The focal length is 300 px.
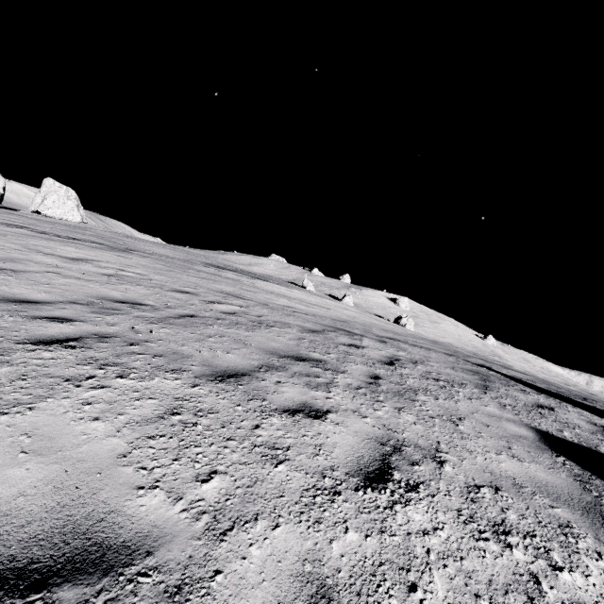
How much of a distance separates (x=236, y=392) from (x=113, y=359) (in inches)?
61.9

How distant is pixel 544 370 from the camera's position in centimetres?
6925

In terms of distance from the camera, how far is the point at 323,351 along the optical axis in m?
6.27

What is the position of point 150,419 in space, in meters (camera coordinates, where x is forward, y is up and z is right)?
(2.75, -1.07, -1.38)

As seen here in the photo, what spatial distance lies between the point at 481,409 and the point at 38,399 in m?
6.07

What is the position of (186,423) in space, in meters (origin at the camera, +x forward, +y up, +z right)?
(2.81, -1.13, -1.07)

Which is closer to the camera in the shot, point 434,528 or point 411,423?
point 434,528

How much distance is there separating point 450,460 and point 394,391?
1746 millimetres

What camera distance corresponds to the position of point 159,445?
2463 millimetres

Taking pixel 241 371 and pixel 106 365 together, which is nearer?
pixel 106 365

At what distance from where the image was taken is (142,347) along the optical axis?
423cm

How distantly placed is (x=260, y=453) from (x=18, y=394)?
2.22 m

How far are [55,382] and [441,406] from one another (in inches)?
200

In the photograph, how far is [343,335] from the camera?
8.43 meters

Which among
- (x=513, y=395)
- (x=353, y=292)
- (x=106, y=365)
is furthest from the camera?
(x=353, y=292)

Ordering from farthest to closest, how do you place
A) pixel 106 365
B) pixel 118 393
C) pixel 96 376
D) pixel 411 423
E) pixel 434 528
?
1. pixel 411 423
2. pixel 106 365
3. pixel 96 376
4. pixel 118 393
5. pixel 434 528

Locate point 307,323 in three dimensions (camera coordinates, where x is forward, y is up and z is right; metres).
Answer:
(8.82, -0.62, 0.15)

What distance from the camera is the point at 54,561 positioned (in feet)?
5.08

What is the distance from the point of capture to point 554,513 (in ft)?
9.09

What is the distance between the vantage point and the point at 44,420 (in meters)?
2.46

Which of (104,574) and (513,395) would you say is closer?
(104,574)

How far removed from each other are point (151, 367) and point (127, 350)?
630 millimetres

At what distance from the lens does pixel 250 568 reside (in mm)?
1723
